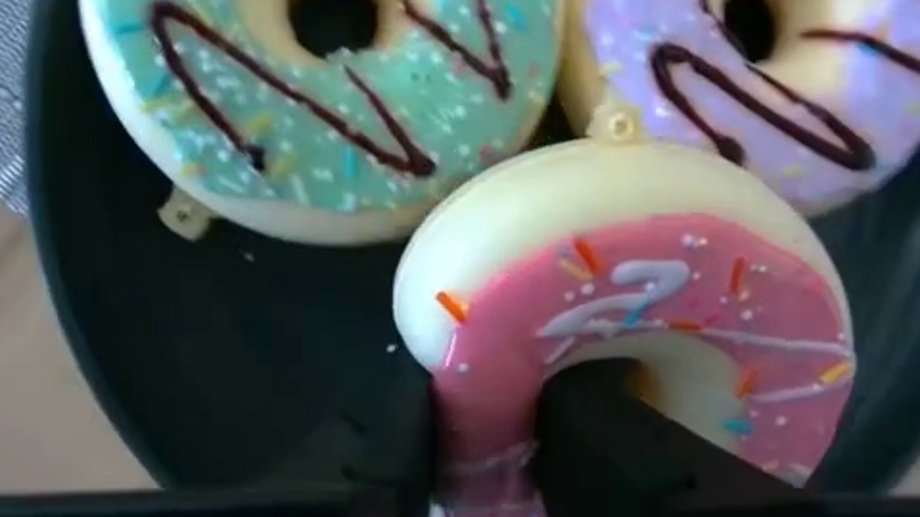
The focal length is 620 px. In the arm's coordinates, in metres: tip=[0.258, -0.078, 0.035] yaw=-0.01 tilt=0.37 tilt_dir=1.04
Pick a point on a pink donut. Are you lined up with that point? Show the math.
Pink donut: at (637, 328)
Where the gripper would land: (447, 336)
Gap right in the image ≈ 0.014 m
Gap up in the image ≈ 0.010 m
Image right, in the arm's axes = (cos(yaw), sin(yaw)) = (cos(-0.01), sin(-0.01)) = (1.000, -0.010)
Image up, in the arm's axes = (-sin(yaw), cos(yaw)) = (0.010, 1.000)
Move = gap right * image right + gap up * image up = 0.014 * (1.000, -0.010) + 0.010 * (0.010, 1.000) = (0.014, 0.010) m
New position = tip + move = (0.258, -0.078) + (0.014, 0.010) = (0.272, -0.068) m
Length of the move = sqrt(0.014^2 + 0.010^2) = 0.017 m
Lined up (within 0.02 m)? 0.017 < 0.02, so yes
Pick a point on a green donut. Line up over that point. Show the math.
Green donut: at (322, 62)
Where the gripper would land: (447, 336)
Gap right in the image ≈ -0.029 m
Gap up in the image ≈ 0.053 m
Image right, in the arm's axes = (cos(yaw), sin(yaw)) = (cos(-0.01), sin(-0.01)) = (1.000, -0.010)
Image up, in the arm's axes = (-sin(yaw), cos(yaw)) = (0.010, 1.000)
Move = gap right * image right + gap up * image up = -0.029 * (1.000, -0.010) + 0.053 * (0.010, 1.000) = (-0.028, 0.053) m
New position = tip + move = (0.258, -0.078) + (-0.028, 0.053) = (0.230, -0.025) m
Length of the move = sqrt((-0.028)^2 + 0.053^2) = 0.060 m
Lined up before the move (within 0.02 m)? 0.060 >= 0.02, so no
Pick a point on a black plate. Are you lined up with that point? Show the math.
Black plate: at (117, 270)
Where the gripper would land: (447, 336)
Gap right in the image ≈ -0.064 m
Gap up in the image ≈ 0.017 m
Image right, in the arm's axes = (cos(yaw), sin(yaw)) = (cos(-0.01), sin(-0.01)) = (1.000, -0.010)
Image up, in the arm's axes = (-sin(yaw), cos(yaw)) = (0.010, 1.000)
Move = gap right * image right + gap up * image up = -0.064 * (1.000, -0.010) + 0.017 * (0.010, 1.000) = (-0.064, 0.018) m
New position = tip + move = (0.258, -0.078) + (-0.064, 0.018) = (0.194, -0.060) m
Length of the move = sqrt((-0.064)^2 + 0.018^2) = 0.066 m
Lined up (within 0.02 m)? 0.066 >= 0.02, so no
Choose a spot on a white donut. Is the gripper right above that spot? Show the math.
White donut: at (781, 31)
Where the gripper would land: (447, 336)
Gap right in the image ≈ 0.063 m
Gap up in the image ≈ 0.064 m
Image right, in the arm's axes = (cos(yaw), sin(yaw)) = (cos(-0.01), sin(-0.01)) = (1.000, -0.010)
Image up, in the arm's axes = (-sin(yaw), cos(yaw)) = (0.010, 1.000)
Move = gap right * image right + gap up * image up = 0.063 * (1.000, -0.010) + 0.064 * (0.010, 1.000) = (0.064, 0.063) m
New position = tip + move = (0.258, -0.078) + (0.064, 0.063) = (0.322, -0.015) m
Length of the move = sqrt(0.064^2 + 0.063^2) = 0.090 m
Lined up (within 0.02 m)? 0.090 >= 0.02, so no
